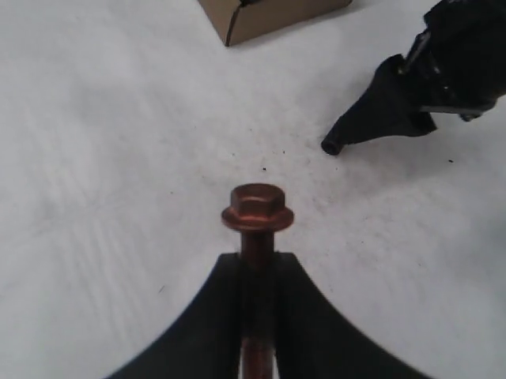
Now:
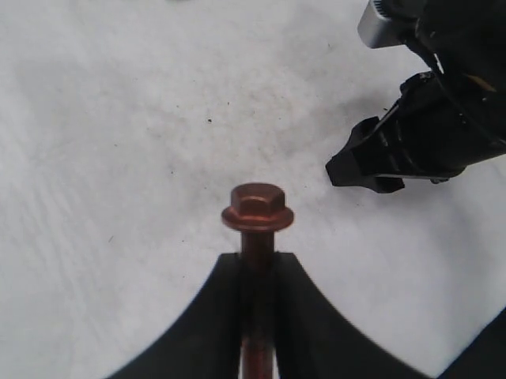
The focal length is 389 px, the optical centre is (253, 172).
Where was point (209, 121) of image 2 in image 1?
[264, 169]
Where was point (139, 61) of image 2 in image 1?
[198, 109]
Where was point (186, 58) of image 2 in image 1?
[243, 106]
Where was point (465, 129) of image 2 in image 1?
moved
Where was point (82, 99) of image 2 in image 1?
[143, 147]
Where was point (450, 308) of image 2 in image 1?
out of view
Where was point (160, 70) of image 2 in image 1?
[217, 118]
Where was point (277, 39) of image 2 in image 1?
[335, 87]
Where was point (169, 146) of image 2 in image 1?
[223, 195]
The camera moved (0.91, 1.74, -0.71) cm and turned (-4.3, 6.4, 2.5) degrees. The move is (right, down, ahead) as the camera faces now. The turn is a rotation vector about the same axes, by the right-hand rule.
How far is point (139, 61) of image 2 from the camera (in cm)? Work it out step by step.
Same point in image 1: (198, 109)
Lens distortion: small
With the camera's turn undone = (198, 109) rotated by (4.3, -6.4, -2.5) degrees = (148, 80)
Disparity in y = 80 − 61 = 19 px
Pixels from centre = 80 − 172 = -92 px
Depth = (focal length × move down − pixels from centre × move ahead) / disparity = (389 × 1.74 − (-92) × (-0.71)) / 19 = (676.86 − 65.32) / 19 = 611.54 / 19 = 32.2 cm
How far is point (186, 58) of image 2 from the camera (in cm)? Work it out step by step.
Same point in image 1: (243, 106)
Lens distortion: small
With the camera's turn undone = (243, 106) rotated by (4.3, -6.4, -2.5) degrees = (195, 76)
Disparity in y = 76 − 58 = 18 px
Pixels from centre = 76 − 172 = -96 px
Depth = (focal length × move down − pixels from centre × move ahead) / disparity = (389 × 1.74 − (-96) × (-0.71)) / 18 = (676.86 − 68.16) / 18 = 608.7 / 18 = 33.8 cm
